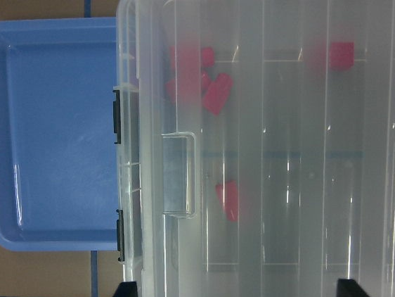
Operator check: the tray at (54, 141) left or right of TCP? Left
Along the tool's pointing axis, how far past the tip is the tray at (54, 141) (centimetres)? 34.0cm
